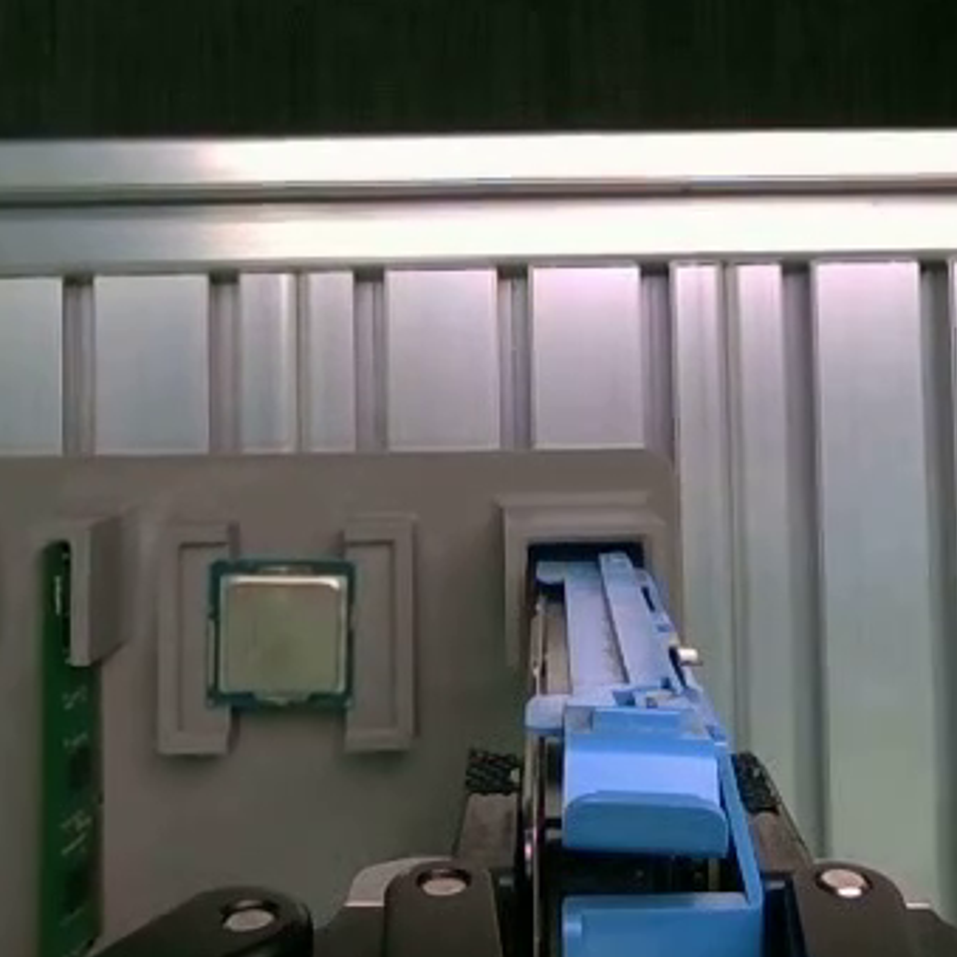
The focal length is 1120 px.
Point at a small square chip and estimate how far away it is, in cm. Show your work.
Pixel: (283, 616)
Edges: (280, 563), (280, 704)
Size in pixels = 704 − 563 = 141 px
Actual size ≈ 3.6 cm
Distance from the camera = focal length × actual size / size in pixels = 1120 × 3.6 / 141 = 28.6 cm
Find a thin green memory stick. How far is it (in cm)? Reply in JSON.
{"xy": [69, 687], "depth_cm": 27.6}
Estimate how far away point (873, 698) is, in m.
0.310
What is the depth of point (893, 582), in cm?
31.2
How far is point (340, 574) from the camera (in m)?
0.286
